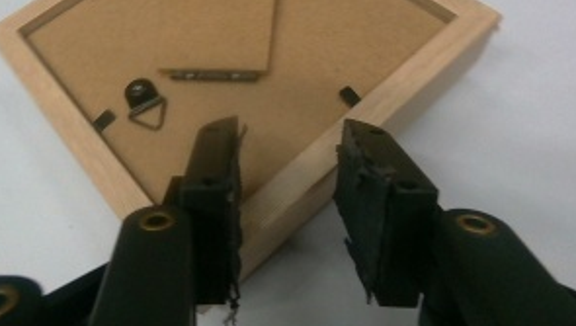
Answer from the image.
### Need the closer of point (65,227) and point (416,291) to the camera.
point (416,291)

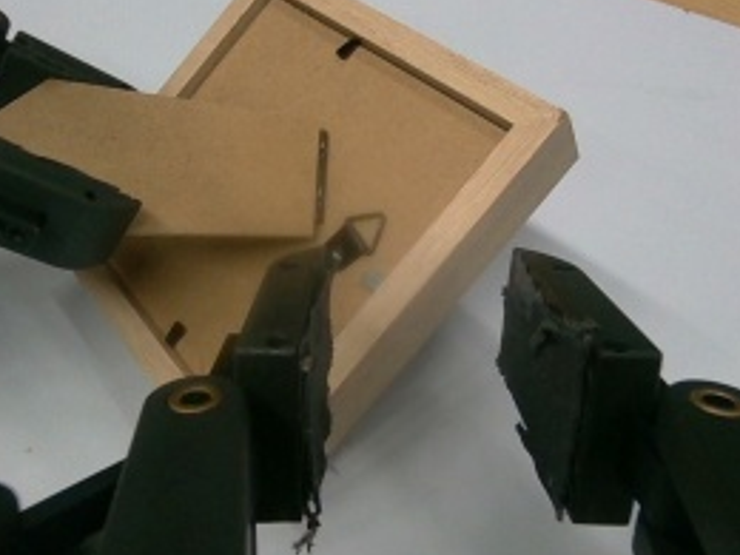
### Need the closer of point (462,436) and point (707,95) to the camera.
point (462,436)

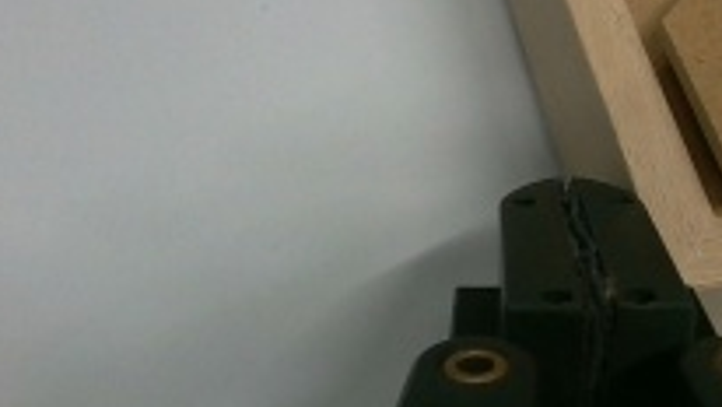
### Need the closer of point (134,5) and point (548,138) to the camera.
point (548,138)

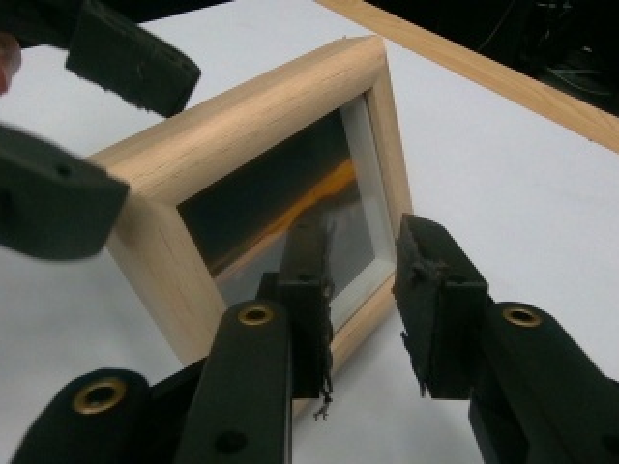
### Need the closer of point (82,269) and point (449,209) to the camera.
point (82,269)

